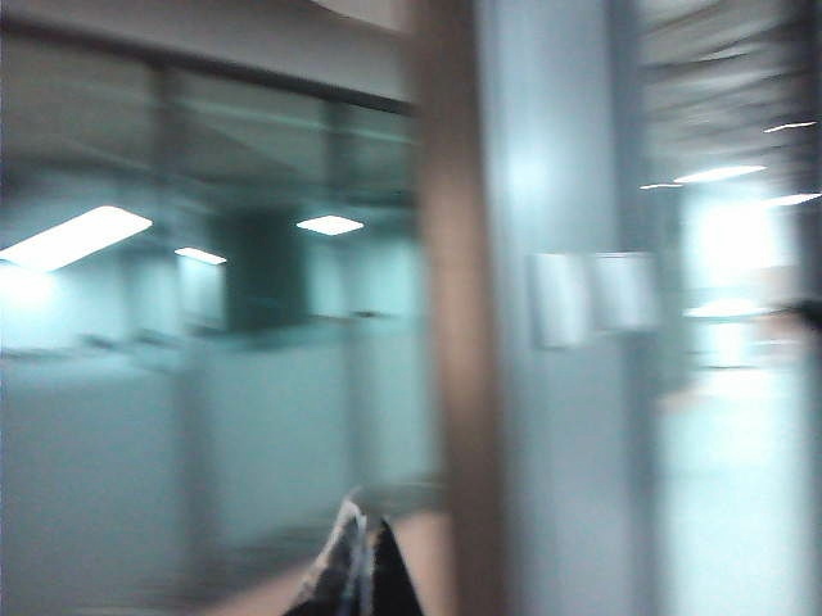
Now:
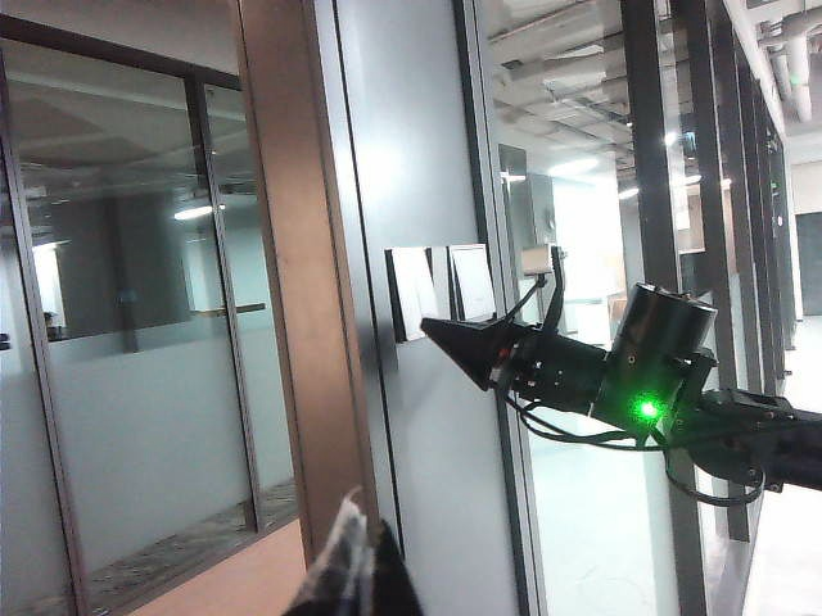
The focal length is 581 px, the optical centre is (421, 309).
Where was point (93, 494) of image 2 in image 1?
[224, 481]
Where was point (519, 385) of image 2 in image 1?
moved
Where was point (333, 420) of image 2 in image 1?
[474, 421]
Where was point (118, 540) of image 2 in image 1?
[244, 526]
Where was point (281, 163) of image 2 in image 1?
[436, 172]
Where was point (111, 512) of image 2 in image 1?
[239, 499]
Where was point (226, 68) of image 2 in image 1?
[365, 89]
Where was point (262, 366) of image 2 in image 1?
[379, 372]
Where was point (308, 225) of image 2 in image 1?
[459, 231]
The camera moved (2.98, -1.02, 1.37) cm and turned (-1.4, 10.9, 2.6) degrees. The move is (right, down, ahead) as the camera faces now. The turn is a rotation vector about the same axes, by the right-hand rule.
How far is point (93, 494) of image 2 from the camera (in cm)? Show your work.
In image 1: (224, 481)
Lens distortion: small
With the camera's turn undone = (224, 481) rotated by (1.4, -10.9, -2.6) degrees = (101, 492)
Disparity in x = 101 - 93 = 8 px, too small to triangulate
Depth ≈ 274.9 cm
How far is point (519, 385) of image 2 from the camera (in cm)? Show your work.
In image 1: it moved, so can't triangulate
Depth ≈ 45.5 cm
